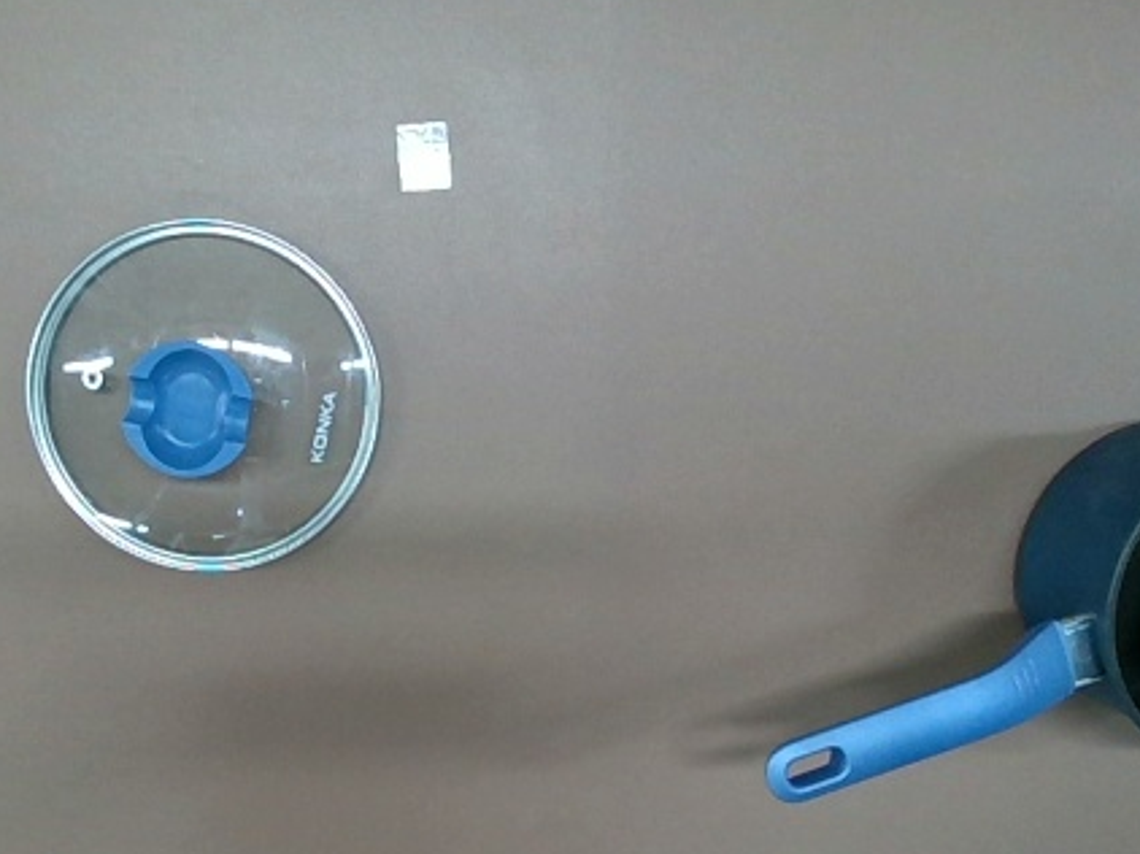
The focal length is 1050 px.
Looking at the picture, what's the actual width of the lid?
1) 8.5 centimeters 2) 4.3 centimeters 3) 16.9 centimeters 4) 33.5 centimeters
3

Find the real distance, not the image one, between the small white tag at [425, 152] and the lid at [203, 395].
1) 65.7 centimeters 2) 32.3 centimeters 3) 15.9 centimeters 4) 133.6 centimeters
3

